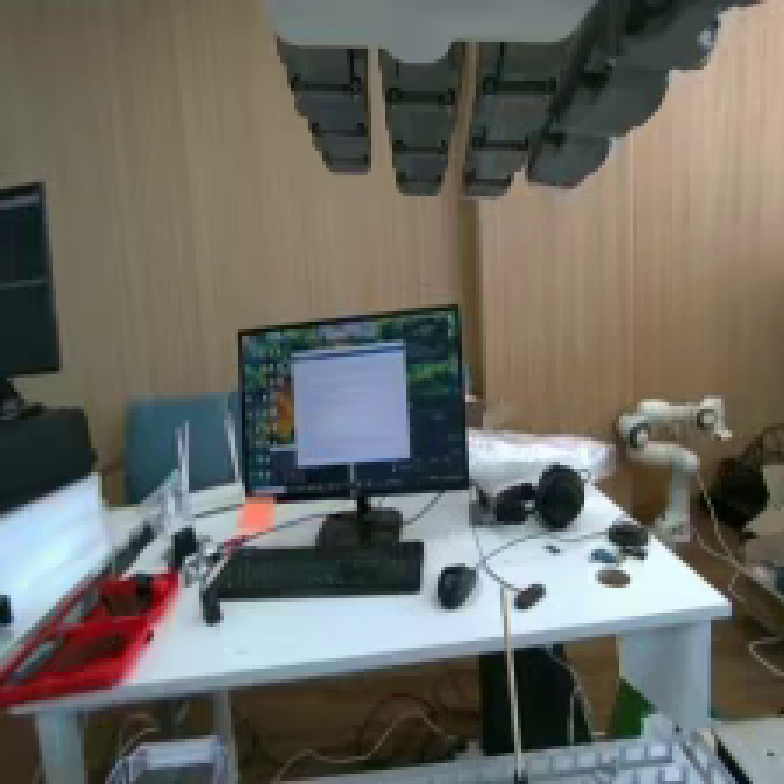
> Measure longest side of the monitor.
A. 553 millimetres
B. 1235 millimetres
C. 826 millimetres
A
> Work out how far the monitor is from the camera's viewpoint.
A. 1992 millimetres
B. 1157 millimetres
B
